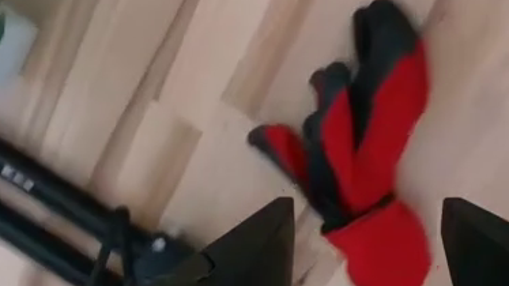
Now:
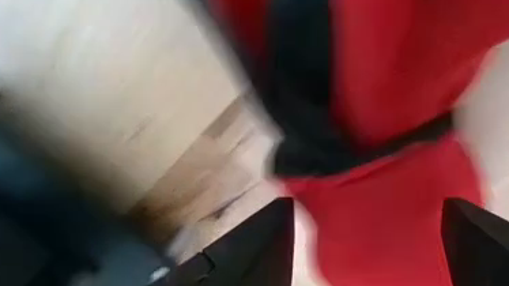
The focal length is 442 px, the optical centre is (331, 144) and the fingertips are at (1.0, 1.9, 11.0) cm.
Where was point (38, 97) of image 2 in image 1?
[203, 232]
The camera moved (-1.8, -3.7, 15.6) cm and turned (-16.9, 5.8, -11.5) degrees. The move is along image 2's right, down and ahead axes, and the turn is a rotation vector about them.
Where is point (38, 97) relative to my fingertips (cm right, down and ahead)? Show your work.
Same point in image 1: (203, 232)
Lens distortion: small
Without the rotation = (203, 232) rotated by (16.9, -5.8, 11.5) degrees = (151, 69)
Parallax in x = 151 - 38 = 113 px
Pixels from centre = 151 - 331 = -180 px
Depth = (focal length * move right - pixels from centre * move ahead) / parallax = (442 * (-1.8) - (-180) * 15.6) / 113 = (-795.6 - (-2808)) / 113 = 2012.4 / 113 = 17.8 cm
Right of the camera = (x - centre x) * depth / focal length = (38 - 331) * 17.8 / 442 = -11.8 cm
Down from the camera = (y - centre y) * depth / focal length = (97 - 144) * 17.8 / 442 = -1.9 cm
Offset = (right, down, depth) - fingertips = (-11.8, -1.9, 17.8) - (1.0, 1.9, 11.0) = (-12.8, -3.8, 6.8) cm
Between the fingers? no
